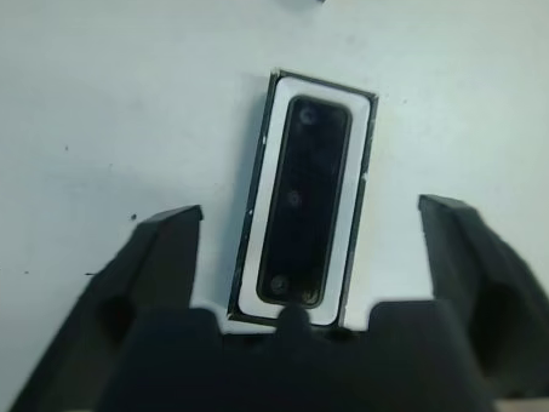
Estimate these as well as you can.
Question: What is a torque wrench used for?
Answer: It is used to tighten a bolt or nut to a set amount of turning force.

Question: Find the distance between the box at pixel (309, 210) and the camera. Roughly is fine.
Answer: 15 centimeters.

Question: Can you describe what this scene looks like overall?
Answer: A rectangular object with a dark center, a white border and a thin dark outer edge lies on a pale surface. Dark, blurry gripper parts come in from the bottom and both sides of the view. A few small dark specks are scattered on the surface.

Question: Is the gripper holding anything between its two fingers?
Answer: No, the fingers are open with a clear gap on either side of the rectangular object.

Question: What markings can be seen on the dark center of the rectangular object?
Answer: Faint round spots

